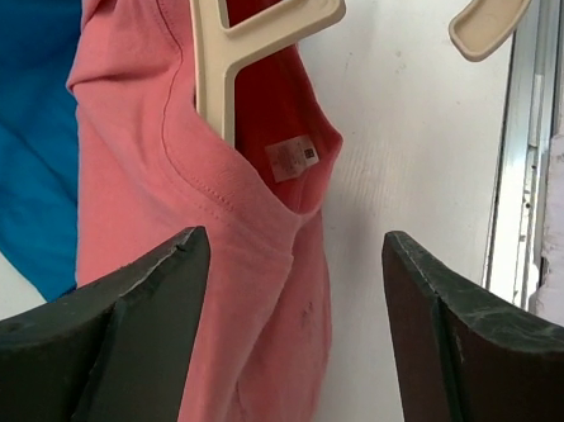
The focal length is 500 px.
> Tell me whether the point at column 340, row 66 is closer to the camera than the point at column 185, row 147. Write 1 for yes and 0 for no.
0
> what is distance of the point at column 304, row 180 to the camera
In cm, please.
30.5 centimeters.
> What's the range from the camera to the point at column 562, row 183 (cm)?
41.2 centimeters.
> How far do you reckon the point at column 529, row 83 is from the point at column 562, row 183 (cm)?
10.4 centimeters.
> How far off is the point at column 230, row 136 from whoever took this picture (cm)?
19.0 centimeters.
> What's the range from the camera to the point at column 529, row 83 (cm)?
44.9 centimeters.
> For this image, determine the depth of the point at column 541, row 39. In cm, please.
45.7 centimeters.
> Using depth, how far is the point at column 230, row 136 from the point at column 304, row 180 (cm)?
12.0 centimeters.
